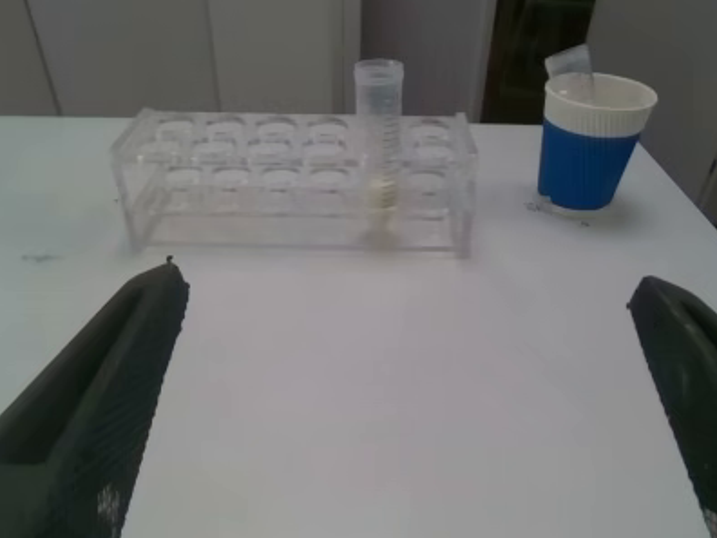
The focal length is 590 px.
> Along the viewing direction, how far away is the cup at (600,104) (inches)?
17.1 in
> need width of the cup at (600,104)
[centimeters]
6.3 cm
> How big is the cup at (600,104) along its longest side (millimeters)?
100 mm
